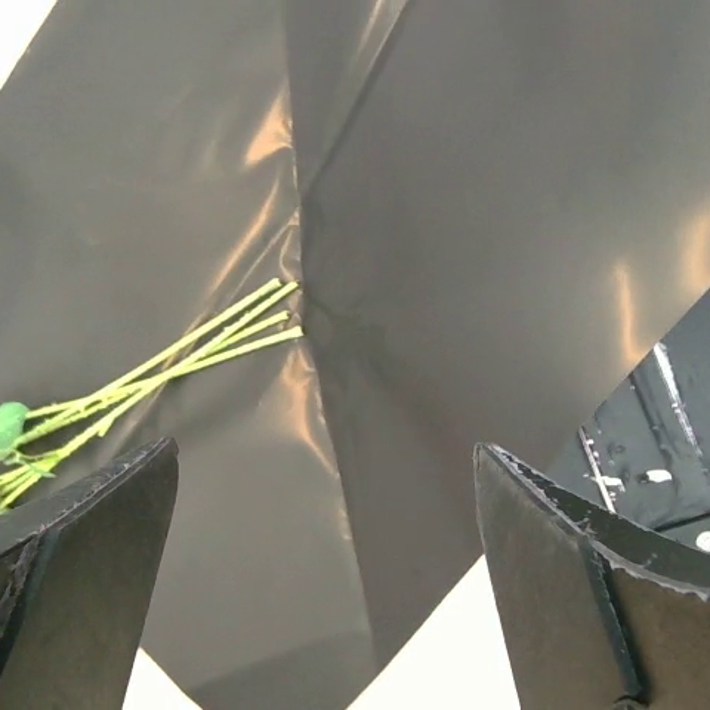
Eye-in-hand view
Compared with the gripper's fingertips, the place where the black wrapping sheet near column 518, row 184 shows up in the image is higher.
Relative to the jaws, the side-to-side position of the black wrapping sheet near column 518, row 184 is 9 cm right.
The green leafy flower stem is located 36 cm from the end effector's fingertips.
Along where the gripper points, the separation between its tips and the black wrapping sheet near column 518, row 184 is 19 cm.
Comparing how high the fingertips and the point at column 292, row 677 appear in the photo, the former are higher.
